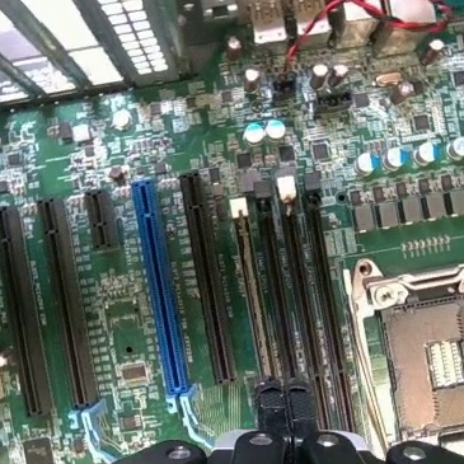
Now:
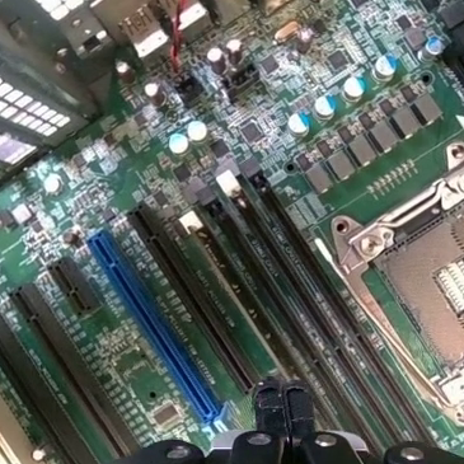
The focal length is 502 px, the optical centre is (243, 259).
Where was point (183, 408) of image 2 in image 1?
[153, 374]
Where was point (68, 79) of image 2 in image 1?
[181, 32]
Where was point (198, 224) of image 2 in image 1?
[245, 212]
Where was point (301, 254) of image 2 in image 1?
[321, 279]
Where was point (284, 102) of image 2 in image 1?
[360, 138]
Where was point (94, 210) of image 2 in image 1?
[149, 159]
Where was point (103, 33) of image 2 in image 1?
[234, 7]
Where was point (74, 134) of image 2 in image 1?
[161, 83]
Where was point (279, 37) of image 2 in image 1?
[379, 80]
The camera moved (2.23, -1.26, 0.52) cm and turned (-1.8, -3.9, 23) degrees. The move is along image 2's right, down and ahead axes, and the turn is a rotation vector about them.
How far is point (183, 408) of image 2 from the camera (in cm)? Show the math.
Match in image 1: (153, 374)
Lens distortion: small
Without the rotation = (153, 374) rotated by (1.8, 3.9, -23) degrees = (236, 376)
Shift in x = 236 - 183 = 53 px
Pixels from centre = 236 - 243 = -7 px
Depth = (focal length × move right - pixels from centre × move ahead) / shift = (502 × 2.23 - (-7) × 0.52) / 53 = (1119.46 - (-3.64)) / 53 = 1123.1 / 53 = 21.2 cm
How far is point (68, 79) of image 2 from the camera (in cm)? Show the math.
Match in image 1: (181, 32)
Lens distortion: small
Without the rotation = (181, 32) rotated by (1.8, 3.9, -23) degrees = (127, 52)
Shift in x = 127 - 68 = 59 px
Pixels from centre = 127 - 243 = -116 px
Depth = (focal length × move right - pixels from centre × move ahead) / shift = (502 × 2.23 - (-116) × 0.52) / 59 = (1119.46 - (-60.32)) / 59 = 1179.78 / 59 = 20.0 cm
